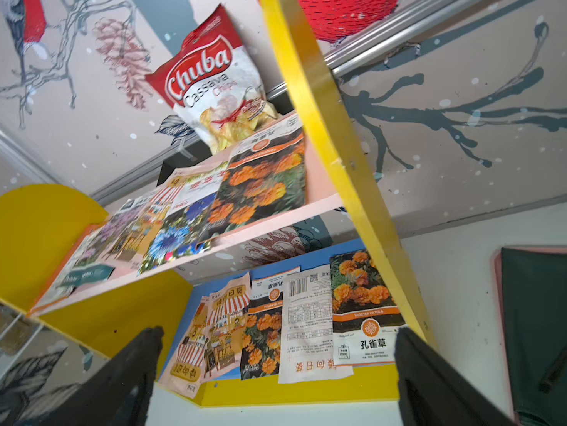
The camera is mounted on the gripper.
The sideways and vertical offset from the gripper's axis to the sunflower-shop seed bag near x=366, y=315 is 13.4 centimetres to the right and 23.4 centimetres down.
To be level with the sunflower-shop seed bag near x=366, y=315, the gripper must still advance 20.4 centimetres.
